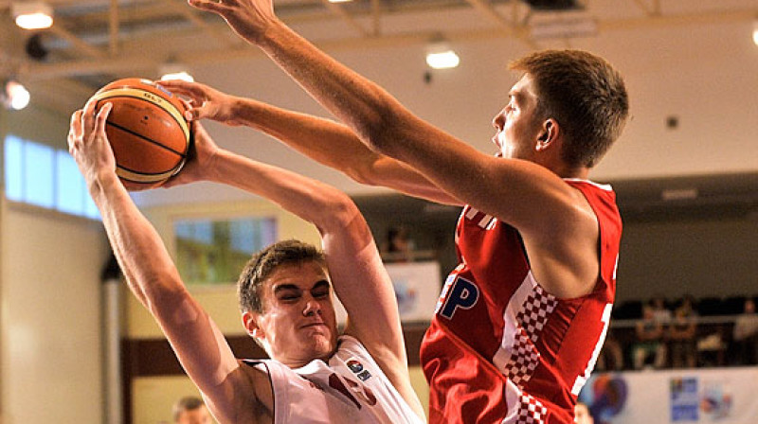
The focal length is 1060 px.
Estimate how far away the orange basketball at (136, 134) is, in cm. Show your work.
Endpoints: (124, 78), (164, 184)
Actual span ≈ 33.1 cm
Span in the image = √((164 − 124)² + (184 − 78)²) = 113 px
Distance = focal length × actual span ÷ span in the image = 1060 × 33.1 ÷ 113 = 310.5 cm
